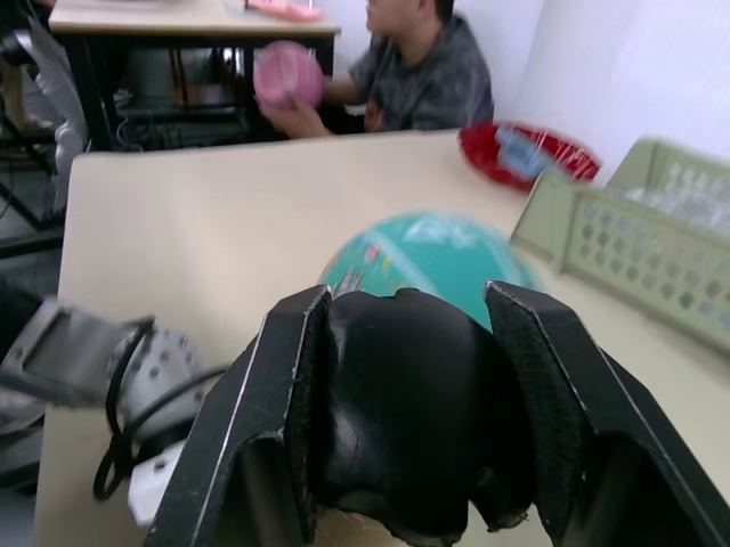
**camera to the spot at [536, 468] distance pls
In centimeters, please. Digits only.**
7.0

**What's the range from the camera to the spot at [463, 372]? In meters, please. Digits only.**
0.074

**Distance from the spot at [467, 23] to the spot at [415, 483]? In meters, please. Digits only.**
1.203

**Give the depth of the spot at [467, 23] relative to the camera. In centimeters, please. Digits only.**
106.2

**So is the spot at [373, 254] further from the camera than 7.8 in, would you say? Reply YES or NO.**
YES

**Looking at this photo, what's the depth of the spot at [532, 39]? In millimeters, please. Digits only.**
944

